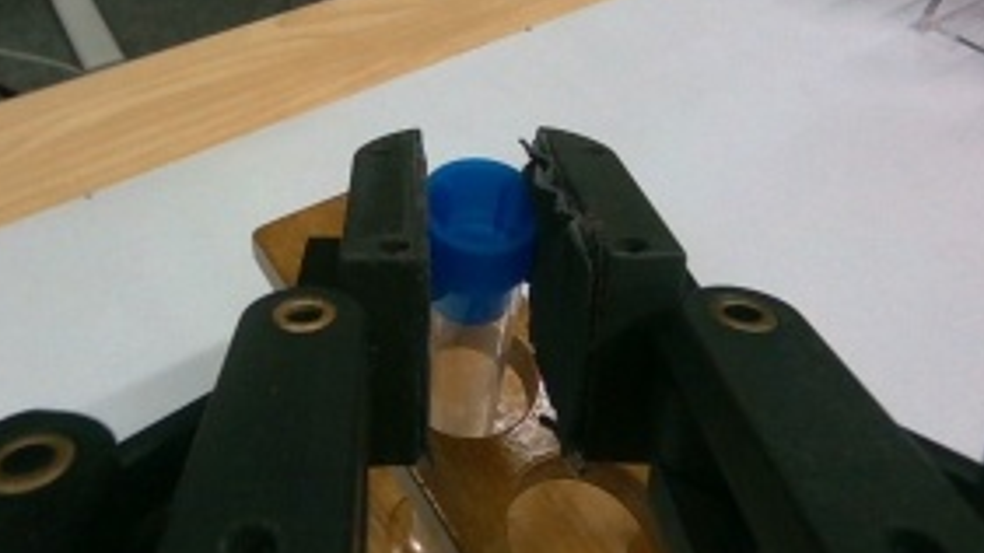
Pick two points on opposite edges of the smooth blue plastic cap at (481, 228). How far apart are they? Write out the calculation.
Physical span ≈ 2.0 cm
Endpoints: (481, 159), (481, 320)
Span in the image = 320 − 159 = 161 px
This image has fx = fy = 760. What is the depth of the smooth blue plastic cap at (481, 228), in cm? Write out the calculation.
Distance = focal length × physical span ÷ span in the image = 760 × 2.0 ÷ 161 = 9.4 cm
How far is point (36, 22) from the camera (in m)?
1.43
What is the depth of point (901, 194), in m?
0.28
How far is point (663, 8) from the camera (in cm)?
36.3
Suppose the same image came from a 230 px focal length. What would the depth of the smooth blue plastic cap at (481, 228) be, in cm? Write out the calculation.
Distance = focal length × physical span ÷ span in the image = 230 × 2.0 ÷ 161 = 2.9 cm
